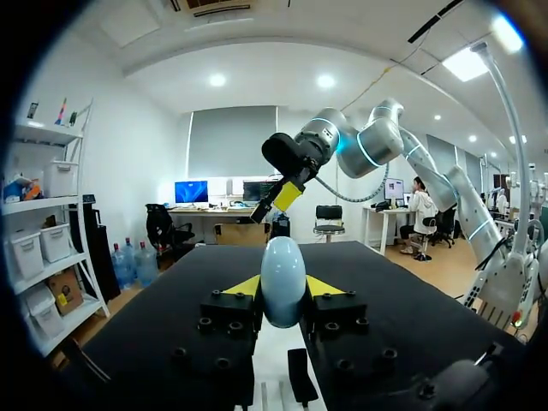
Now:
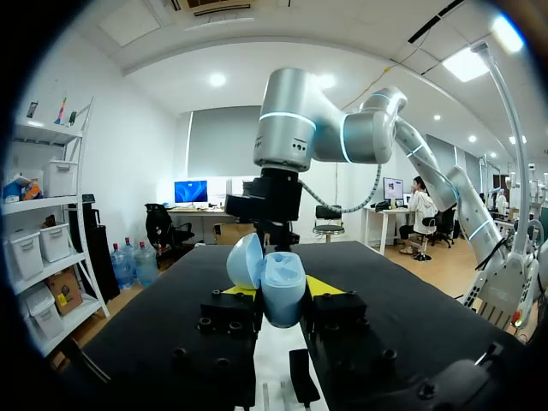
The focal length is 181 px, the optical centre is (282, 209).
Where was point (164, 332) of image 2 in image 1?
[164, 332]
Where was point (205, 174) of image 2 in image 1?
[206, 174]
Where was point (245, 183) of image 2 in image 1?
[245, 183]
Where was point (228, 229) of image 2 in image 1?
[228, 229]
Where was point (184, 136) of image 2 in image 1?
[185, 136]
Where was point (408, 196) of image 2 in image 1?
[408, 196]
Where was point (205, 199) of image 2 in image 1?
[206, 200]
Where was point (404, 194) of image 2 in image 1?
[404, 194]
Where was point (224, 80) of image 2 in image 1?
[225, 80]
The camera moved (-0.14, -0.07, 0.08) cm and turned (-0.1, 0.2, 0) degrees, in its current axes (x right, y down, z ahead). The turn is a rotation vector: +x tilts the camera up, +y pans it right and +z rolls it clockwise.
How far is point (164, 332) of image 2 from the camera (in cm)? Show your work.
Same point in image 1: (164, 332)
Lens distortion: too large to triangulate
Estimated depth: about 18.9 cm
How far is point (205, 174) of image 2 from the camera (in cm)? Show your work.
Same point in image 1: (206, 174)
Lens distortion: too large to triangulate
Estimated depth: about 268.7 cm
